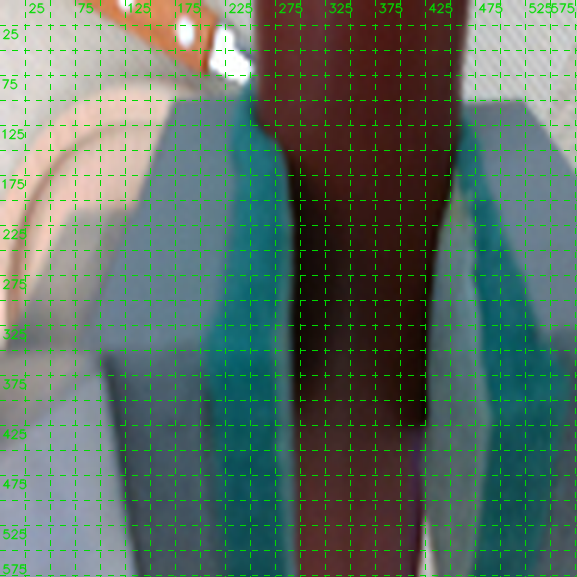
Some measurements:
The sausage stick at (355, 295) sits 7.0 centimeters from the camera.
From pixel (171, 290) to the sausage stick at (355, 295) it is 2.5 centimeters.
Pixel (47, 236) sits 24.7 centimeters from the camera.
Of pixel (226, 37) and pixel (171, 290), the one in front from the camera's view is pixel (171, 290).
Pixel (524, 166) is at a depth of 7.0 centimeters.
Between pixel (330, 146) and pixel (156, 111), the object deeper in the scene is pixel (156, 111).
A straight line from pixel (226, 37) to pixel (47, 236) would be 9.7 centimeters long.
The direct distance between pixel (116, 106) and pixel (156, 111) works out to 1.5 centimeters.
